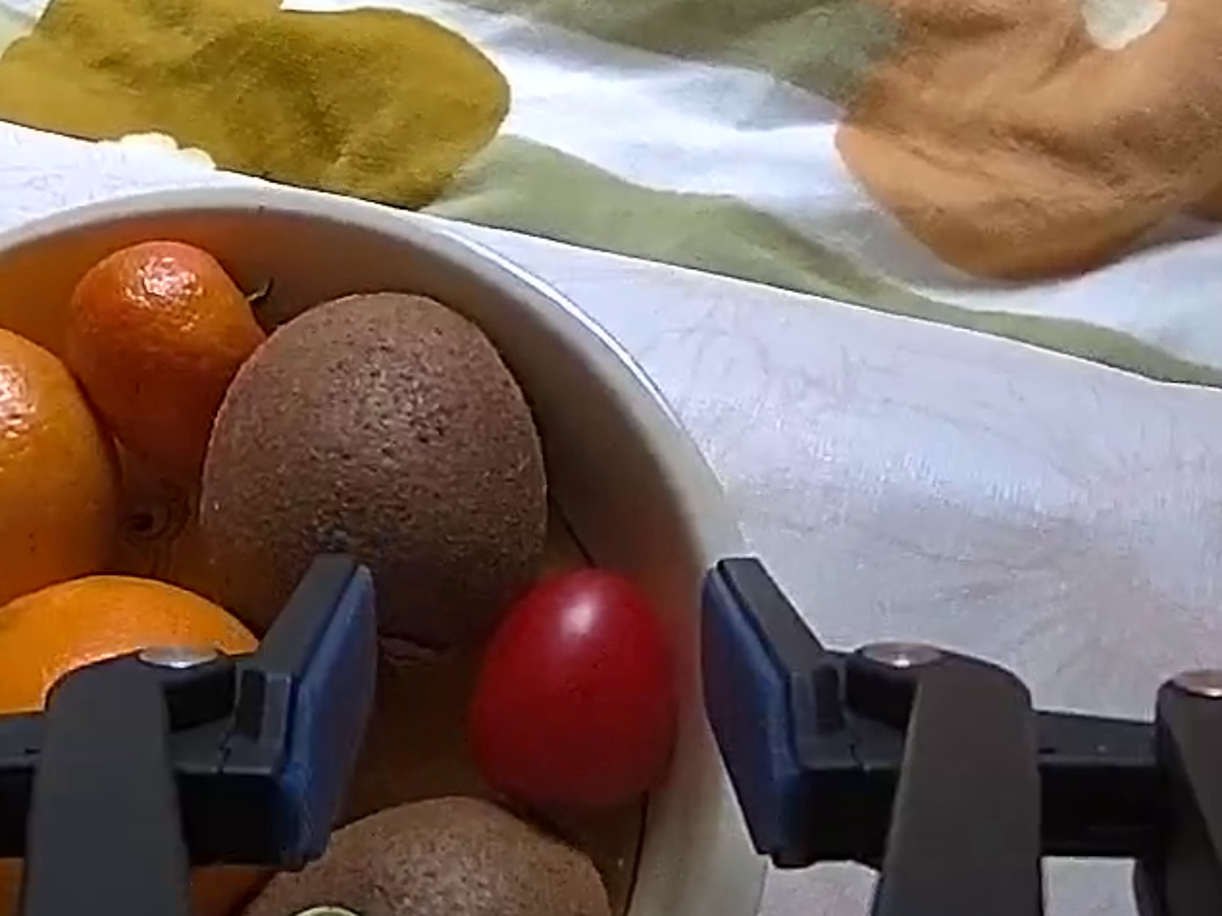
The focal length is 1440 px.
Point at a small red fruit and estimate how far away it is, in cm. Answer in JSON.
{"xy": [574, 691], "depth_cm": 18.9}
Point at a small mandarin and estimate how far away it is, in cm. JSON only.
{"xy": [166, 351], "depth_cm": 22.9}
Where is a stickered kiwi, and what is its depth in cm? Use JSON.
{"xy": [455, 899], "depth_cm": 16.5}
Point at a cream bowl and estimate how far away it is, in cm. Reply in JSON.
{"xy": [695, 466], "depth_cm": 20.4}
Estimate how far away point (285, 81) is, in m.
0.579
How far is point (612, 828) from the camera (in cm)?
19.0
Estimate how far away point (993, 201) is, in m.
0.477
